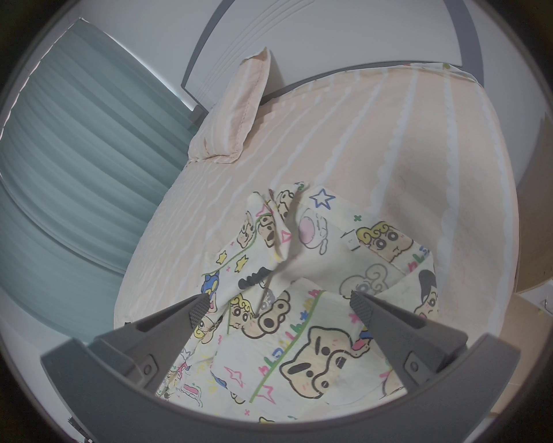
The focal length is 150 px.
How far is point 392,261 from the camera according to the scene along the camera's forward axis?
104 millimetres

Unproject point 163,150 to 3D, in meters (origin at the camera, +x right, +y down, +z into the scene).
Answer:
(-1.060, -0.672, 1.118)

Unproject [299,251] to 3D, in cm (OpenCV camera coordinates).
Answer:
(2.6, 3.3, 15.9)

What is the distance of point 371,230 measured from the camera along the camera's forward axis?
12.6 cm

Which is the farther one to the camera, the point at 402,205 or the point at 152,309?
the point at 152,309

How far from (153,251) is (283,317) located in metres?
0.639

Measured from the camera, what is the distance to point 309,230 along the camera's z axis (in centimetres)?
16.5

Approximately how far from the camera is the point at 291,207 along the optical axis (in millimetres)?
186

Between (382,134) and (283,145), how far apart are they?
18.5cm

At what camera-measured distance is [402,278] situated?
0.093 metres

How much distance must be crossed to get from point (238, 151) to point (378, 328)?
17.94 inches

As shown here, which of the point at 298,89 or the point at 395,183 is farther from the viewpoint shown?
the point at 298,89

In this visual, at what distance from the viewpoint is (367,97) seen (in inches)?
8.72

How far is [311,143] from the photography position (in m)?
0.241

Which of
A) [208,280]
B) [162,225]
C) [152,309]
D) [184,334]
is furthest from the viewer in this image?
[162,225]

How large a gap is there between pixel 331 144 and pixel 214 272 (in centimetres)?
26.3

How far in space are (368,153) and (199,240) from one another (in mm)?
337

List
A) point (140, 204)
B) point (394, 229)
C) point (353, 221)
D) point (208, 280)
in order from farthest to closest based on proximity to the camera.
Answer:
point (140, 204)
point (208, 280)
point (353, 221)
point (394, 229)

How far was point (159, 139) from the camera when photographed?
105.8 cm

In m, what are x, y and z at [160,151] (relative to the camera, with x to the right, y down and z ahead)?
(-1.079, -0.655, 1.097)

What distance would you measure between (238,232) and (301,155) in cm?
16.6

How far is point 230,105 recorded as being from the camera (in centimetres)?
39.3

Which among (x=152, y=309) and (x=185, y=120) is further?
(x=185, y=120)
